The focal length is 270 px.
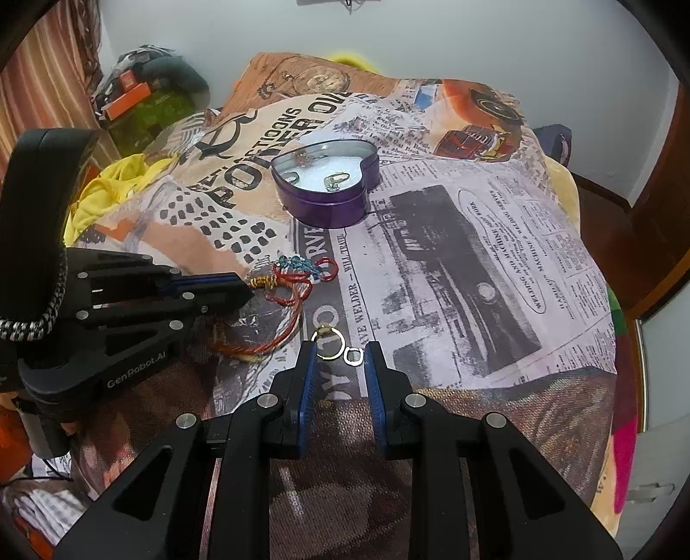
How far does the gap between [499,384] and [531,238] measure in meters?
0.137

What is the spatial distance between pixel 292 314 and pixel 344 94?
14.23 inches

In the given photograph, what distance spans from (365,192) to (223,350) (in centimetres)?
15.5

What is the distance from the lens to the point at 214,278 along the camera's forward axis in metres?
0.154

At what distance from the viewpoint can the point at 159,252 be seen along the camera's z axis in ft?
0.558

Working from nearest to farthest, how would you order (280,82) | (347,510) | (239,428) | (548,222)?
(239,428) → (347,510) → (548,222) → (280,82)

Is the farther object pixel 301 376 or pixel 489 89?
pixel 489 89

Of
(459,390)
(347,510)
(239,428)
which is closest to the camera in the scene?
(239,428)

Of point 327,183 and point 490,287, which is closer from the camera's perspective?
point 490,287

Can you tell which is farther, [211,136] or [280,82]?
[280,82]

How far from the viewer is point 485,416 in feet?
0.213

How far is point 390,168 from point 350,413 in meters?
0.230

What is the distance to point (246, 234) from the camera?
0.688ft

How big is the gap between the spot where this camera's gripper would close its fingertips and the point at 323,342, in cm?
2.1

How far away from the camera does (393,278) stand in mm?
166

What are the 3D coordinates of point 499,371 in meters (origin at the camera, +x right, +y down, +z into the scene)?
(0.087, 0.046, 0.119)

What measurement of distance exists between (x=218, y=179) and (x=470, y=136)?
0.334 metres

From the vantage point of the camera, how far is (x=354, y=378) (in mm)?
134

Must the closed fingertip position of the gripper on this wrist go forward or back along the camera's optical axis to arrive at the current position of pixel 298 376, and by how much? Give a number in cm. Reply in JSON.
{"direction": "back", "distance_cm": 3.9}

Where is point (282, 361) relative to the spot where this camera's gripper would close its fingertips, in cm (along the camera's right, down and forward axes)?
(-3.1, 0.5, 1.1)

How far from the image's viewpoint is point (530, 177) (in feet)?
0.845

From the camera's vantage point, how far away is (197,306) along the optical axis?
0.427ft

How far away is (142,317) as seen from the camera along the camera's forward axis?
10.0 cm

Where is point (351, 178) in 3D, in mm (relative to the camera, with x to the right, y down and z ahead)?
(13, -90, 213)

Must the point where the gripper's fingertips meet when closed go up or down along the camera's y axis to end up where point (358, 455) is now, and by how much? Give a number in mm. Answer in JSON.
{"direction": "down", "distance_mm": 43}

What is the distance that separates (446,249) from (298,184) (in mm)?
134

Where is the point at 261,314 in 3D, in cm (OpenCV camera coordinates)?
(-4.7, 1.8, 16.3)
